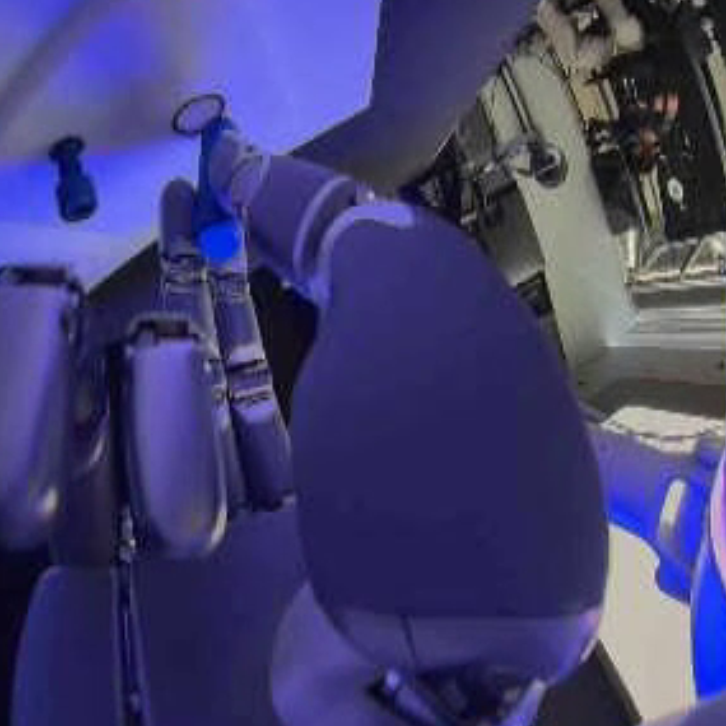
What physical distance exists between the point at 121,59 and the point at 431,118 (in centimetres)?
30.4

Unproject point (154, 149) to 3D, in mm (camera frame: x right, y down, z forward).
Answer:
(-83, -68, 108)

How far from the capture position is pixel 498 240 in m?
1.370

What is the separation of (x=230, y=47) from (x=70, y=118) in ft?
0.185

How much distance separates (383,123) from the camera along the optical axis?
9.83 inches

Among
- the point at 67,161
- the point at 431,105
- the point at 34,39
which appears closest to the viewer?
the point at 34,39

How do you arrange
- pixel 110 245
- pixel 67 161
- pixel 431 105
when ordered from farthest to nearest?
pixel 431 105
pixel 110 245
pixel 67 161

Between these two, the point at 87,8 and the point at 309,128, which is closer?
the point at 87,8

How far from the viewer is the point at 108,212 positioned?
0.128 metres

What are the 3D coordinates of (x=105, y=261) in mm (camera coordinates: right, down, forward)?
(-167, -50, 177)

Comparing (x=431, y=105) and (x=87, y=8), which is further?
(x=431, y=105)

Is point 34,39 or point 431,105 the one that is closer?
point 34,39

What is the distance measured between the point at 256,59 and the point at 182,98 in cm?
3.1

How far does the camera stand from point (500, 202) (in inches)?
53.04

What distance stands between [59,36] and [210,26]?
45 millimetres

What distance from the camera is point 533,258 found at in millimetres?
1384

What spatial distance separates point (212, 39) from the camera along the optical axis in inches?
3.10

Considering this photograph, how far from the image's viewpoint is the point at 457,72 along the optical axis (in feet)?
0.724

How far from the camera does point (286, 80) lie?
12.6 cm

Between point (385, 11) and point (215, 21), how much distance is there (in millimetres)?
82

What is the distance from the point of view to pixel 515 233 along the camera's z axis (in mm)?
1349

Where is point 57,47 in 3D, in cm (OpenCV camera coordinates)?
(-7.3, -6.0, 4.5)

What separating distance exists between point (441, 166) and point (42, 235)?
59.8cm
